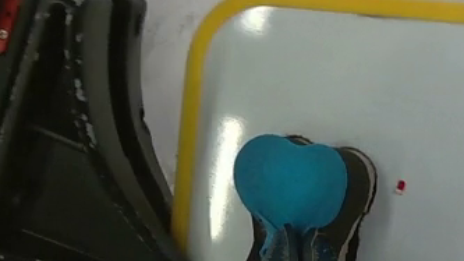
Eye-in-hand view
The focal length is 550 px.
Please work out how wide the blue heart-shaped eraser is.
Approx. 1.1 inches.
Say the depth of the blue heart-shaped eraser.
Approx. 5.5 inches.
